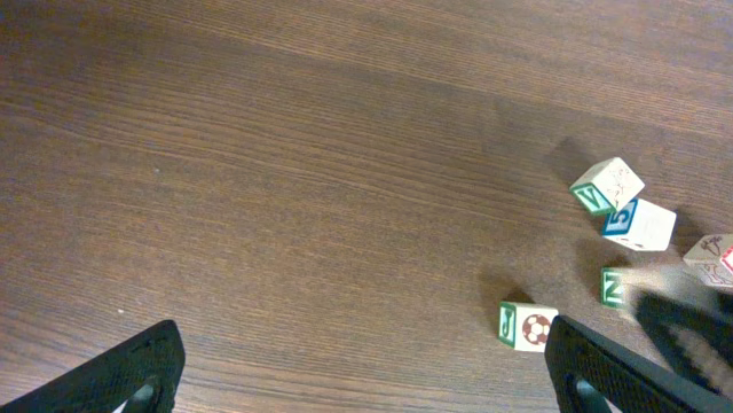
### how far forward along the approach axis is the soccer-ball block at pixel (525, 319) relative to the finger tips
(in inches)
5.0 inches.

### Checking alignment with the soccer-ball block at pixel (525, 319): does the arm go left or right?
Right.

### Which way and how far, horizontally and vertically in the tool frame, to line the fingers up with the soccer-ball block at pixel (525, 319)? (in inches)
4.4 inches to the right / 4.4 inches down.

